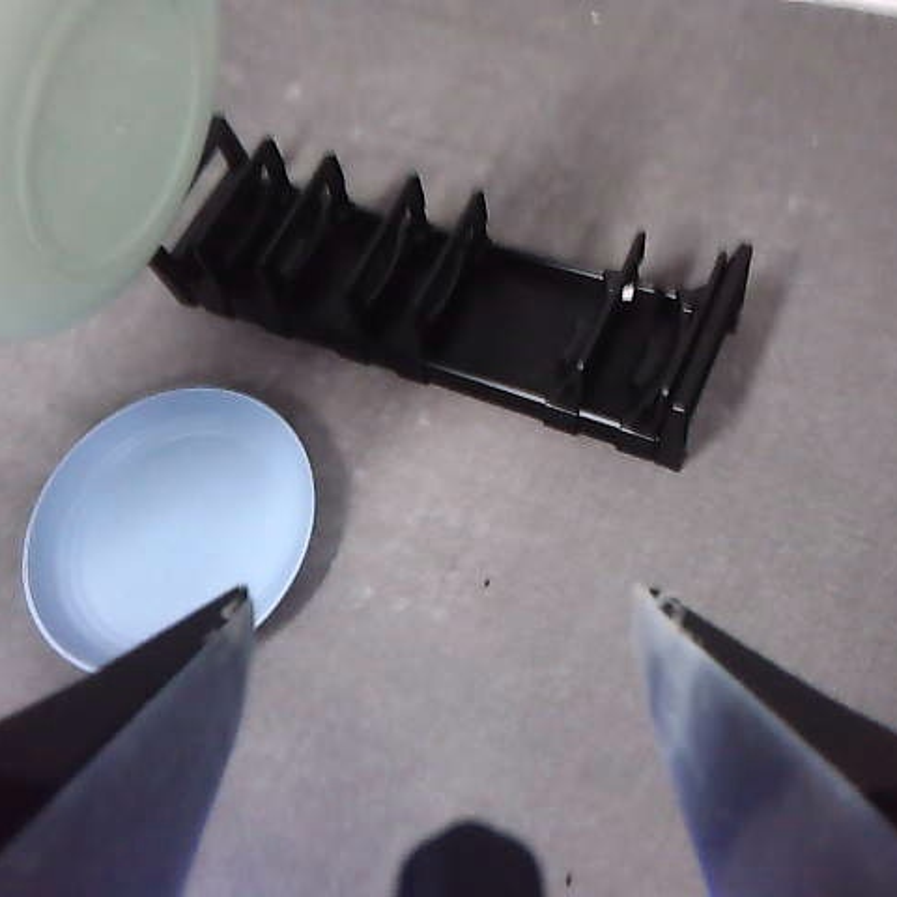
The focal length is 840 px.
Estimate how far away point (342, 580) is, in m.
0.533
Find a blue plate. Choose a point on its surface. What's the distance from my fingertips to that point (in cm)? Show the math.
Where the fingertips would meet: pixel (458, 608), depth ≈ 13.4 cm
Blue plate: pixel (180, 503), depth ≈ 57.4 cm
Forward = object depth − fingertip depth = 57.4 − 13.4 = 44.0 cm
Right of the fingertips ≈ -19.0 cm
Down from the fingertips ≈ 1.4 cm
Total distance = √(forward² + right² + down²) = √(44.0² + (-19.0)² + 1.4²) = 47.9 cm
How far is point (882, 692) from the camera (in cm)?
44.9
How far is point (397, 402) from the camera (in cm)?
58.1
